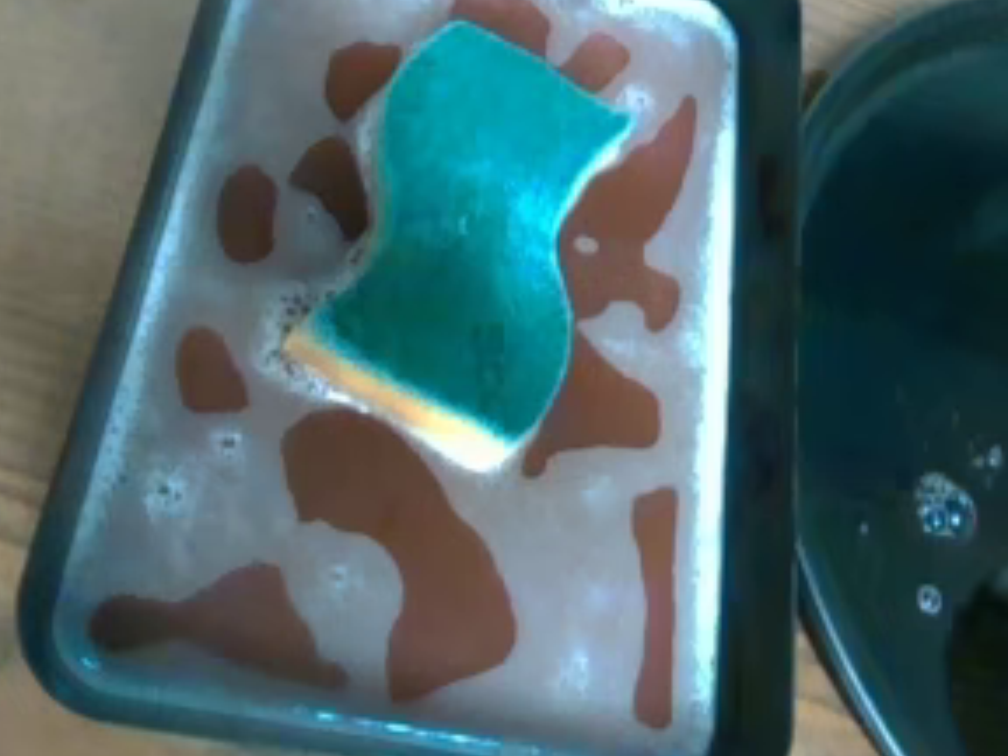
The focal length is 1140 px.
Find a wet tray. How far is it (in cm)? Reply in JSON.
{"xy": [414, 540], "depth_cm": 29.7}
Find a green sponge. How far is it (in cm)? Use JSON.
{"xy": [435, 341], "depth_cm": 29.6}
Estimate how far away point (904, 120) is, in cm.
41.4
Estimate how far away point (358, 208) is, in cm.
33.1
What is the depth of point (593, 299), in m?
0.343
